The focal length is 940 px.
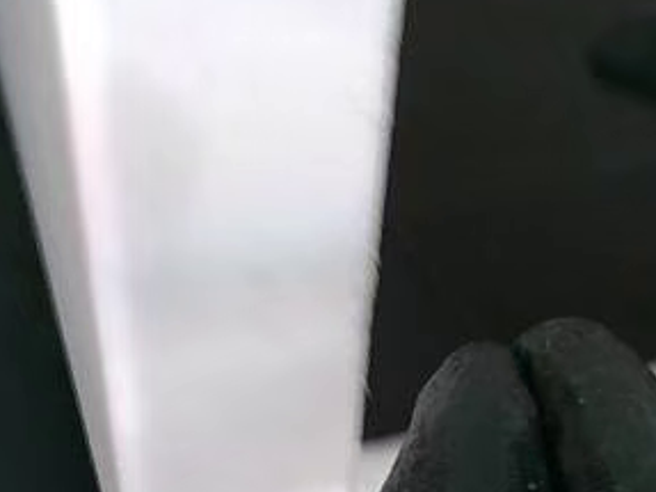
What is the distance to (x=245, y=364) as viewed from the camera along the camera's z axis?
149mm

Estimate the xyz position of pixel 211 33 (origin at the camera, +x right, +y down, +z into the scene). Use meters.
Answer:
(-0.014, -0.026, 0.118)

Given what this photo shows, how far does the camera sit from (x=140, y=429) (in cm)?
14.9

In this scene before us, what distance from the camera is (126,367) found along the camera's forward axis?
14.1cm

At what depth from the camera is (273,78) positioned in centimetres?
12.4

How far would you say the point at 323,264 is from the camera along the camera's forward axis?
14.3 cm

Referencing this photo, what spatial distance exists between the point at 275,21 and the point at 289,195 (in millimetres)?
26

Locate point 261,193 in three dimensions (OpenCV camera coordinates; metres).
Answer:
(-0.009, -0.007, 0.132)

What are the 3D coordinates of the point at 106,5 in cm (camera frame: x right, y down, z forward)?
(-2.5, -2.8, 11.3)

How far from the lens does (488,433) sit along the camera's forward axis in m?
0.07

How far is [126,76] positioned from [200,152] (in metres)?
0.01

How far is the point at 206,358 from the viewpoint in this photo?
0.480 ft

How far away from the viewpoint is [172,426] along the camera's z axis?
0.15m

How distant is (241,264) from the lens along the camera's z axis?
0.454 feet
